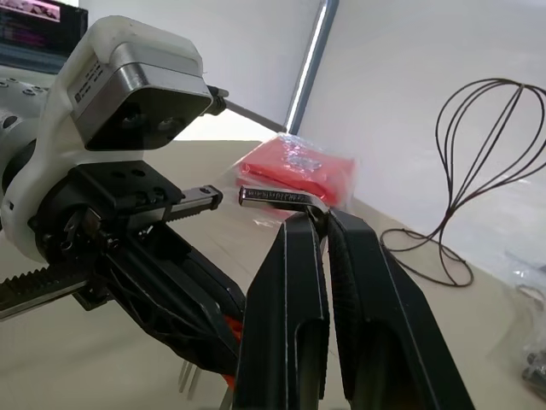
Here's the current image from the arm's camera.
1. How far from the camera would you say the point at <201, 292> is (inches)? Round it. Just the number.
5
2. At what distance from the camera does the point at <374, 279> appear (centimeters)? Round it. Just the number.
7
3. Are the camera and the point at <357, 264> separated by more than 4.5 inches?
no
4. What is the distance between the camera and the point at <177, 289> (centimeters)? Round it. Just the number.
11
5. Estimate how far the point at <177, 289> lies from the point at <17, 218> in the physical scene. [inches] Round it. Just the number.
3
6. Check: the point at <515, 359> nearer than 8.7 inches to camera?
no
